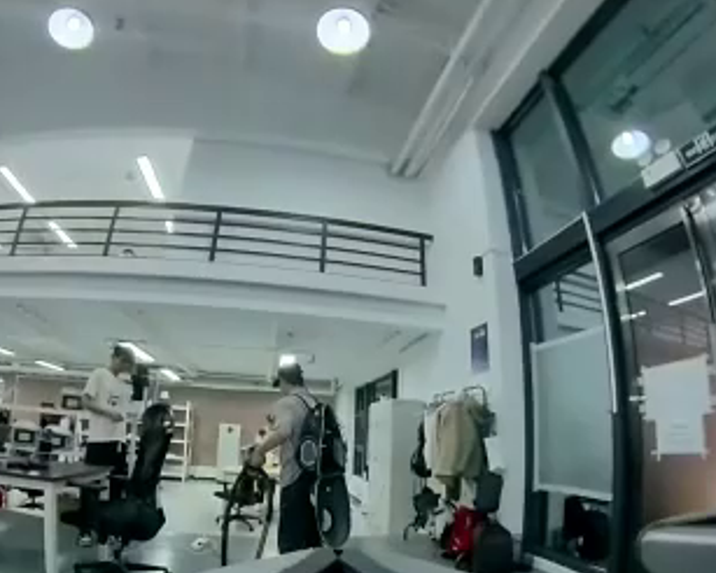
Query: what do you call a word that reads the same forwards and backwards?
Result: A palindrome
Query: Estimate how far from the lens the balcony rail at (148, 220) is. Answer in a sentence.
Result: The z-distance from the camera to the balcony rail at (148, 220) is 3.99 m.
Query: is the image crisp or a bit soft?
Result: A bit soft and blurry
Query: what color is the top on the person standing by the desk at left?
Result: White
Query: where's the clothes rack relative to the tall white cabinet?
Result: The clothes rack is just to the right of the tall white cabinet.
Query: closer to camera: point (262, 292) or point (381, 208)? Answer in a sentence.
Result: From the camera's viewpoint, the closer of point (262, 292) and point (381, 208) is point (262, 292).
Query: Estimate the camera's range to point (255, 96). Answer in a sentence.
Result: The estimated depth of point (255, 96) from the camera is 4.75 m.
